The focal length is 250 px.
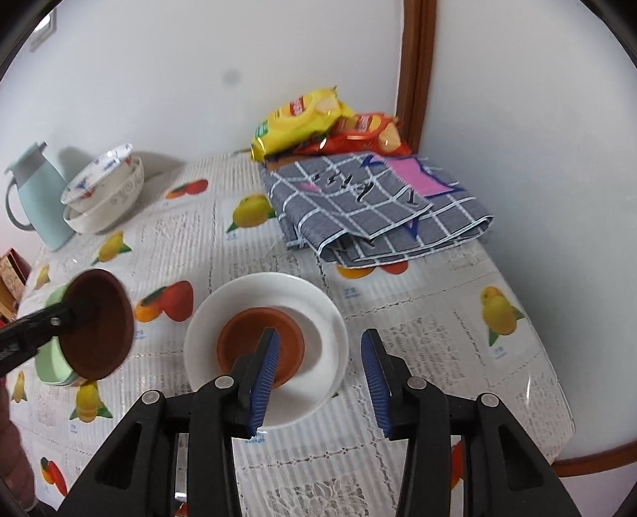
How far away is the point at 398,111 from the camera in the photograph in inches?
20.52

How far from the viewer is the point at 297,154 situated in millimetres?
423

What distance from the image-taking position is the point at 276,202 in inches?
11.95

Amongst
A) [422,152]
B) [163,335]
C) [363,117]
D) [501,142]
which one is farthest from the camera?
[422,152]

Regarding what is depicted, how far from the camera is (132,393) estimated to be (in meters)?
0.178

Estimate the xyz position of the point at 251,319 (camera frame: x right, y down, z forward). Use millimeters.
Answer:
(-53, 47, 189)

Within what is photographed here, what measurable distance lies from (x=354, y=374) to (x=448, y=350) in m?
0.094

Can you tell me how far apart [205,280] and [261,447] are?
188 mm

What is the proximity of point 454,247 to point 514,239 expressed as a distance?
6.96 inches

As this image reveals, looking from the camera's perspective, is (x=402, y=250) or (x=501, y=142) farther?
(x=501, y=142)

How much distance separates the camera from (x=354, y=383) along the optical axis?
0.645ft

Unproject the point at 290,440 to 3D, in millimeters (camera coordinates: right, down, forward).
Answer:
(-23, 147, 165)

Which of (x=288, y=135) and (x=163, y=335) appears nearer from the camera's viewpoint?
(x=163, y=335)

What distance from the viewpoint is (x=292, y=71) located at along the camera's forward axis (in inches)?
16.00

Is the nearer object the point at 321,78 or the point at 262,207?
the point at 262,207

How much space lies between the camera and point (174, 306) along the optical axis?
0.244m

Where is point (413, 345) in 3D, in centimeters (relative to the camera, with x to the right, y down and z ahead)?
(8.9, 8.1, 21.4)

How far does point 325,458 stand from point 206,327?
0.144 meters

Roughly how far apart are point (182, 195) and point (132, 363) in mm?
291

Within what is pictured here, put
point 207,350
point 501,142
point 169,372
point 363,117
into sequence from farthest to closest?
point 363,117 > point 501,142 > point 169,372 > point 207,350

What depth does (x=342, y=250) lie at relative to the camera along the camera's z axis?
26.3 centimetres

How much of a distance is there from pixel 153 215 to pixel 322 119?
31.5 cm

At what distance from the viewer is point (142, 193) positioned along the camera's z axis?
408mm
